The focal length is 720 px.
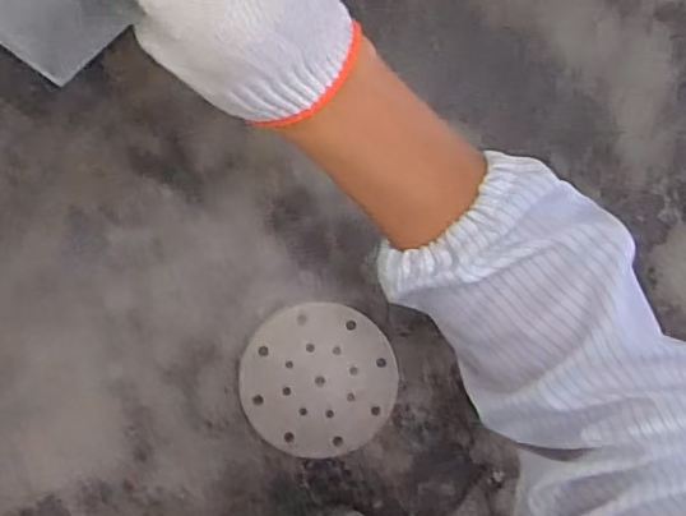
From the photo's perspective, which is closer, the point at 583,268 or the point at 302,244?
the point at 583,268

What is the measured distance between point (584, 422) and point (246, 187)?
39.7 cm

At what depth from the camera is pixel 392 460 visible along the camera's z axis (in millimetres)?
690

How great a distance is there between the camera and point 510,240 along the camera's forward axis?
33.1 cm

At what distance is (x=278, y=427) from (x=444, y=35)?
1.288 feet

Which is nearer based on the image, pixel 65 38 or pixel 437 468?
pixel 65 38

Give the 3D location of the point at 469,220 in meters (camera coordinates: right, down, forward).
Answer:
(0.059, -0.018, 0.337)

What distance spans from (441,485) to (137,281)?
346 millimetres

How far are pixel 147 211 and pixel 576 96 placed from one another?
413 millimetres

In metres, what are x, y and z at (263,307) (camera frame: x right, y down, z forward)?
(-0.074, 0.045, 0.669)

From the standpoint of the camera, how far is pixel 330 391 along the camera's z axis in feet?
2.224

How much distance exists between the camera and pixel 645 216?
70.2 centimetres

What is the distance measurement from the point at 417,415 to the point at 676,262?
0.293 meters

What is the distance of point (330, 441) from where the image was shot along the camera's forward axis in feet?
2.226

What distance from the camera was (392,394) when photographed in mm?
682

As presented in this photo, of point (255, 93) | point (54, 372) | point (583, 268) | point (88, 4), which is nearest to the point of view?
point (88, 4)

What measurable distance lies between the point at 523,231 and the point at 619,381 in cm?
8.5

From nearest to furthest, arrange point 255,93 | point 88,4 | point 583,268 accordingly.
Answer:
point 88,4 < point 255,93 < point 583,268

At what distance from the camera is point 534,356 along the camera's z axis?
35.4 cm

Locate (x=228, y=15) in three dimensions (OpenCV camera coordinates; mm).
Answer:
(-40, -85, 256)

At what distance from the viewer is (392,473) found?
693mm

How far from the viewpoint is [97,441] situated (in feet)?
2.182
